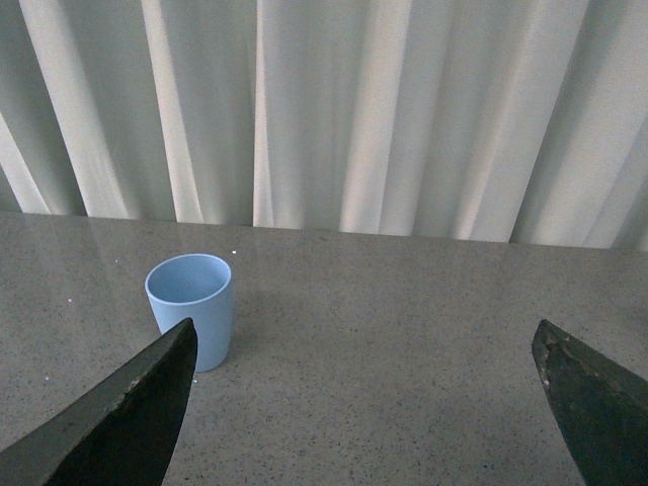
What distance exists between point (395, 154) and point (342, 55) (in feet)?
0.51

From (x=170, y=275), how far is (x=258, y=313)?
12.7 centimetres

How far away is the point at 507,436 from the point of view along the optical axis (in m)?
0.36

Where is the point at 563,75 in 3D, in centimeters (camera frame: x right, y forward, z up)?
(30.8, 51.5, 22.3)

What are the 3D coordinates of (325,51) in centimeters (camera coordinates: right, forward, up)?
(0.2, 54.2, 26.7)

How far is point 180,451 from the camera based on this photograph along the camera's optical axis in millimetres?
341

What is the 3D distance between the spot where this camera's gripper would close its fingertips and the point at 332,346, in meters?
0.36

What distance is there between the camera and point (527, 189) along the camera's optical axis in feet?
2.07

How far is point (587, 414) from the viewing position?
8.1cm

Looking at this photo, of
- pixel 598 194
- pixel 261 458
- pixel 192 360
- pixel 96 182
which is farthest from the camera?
pixel 96 182

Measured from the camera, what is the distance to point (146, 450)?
7.7cm

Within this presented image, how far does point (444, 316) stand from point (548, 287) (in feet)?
0.58

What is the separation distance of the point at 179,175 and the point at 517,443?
22.08 inches

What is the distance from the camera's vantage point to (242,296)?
1.729ft

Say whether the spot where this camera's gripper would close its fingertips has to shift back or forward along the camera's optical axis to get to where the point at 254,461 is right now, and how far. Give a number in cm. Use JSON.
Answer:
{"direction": "forward", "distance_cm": 23.4}

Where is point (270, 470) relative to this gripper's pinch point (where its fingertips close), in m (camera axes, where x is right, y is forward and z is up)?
(-0.052, 0.227, -0.160)

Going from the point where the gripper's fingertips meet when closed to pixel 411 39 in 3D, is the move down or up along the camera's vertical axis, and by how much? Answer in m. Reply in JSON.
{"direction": "up", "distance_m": 0.280}

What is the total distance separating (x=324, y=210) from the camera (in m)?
0.68

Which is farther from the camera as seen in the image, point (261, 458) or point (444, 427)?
point (444, 427)

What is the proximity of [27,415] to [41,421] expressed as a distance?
1.6 cm

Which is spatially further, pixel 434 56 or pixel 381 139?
pixel 381 139

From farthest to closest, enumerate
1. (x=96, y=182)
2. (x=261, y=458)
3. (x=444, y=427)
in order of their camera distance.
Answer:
(x=96, y=182)
(x=444, y=427)
(x=261, y=458)

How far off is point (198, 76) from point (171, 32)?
0.06 meters

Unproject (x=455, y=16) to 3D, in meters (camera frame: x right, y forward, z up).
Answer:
(0.163, 0.499, 0.289)

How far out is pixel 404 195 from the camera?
24.75 inches

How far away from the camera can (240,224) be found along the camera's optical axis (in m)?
0.72

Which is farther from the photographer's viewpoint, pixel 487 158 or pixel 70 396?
pixel 487 158
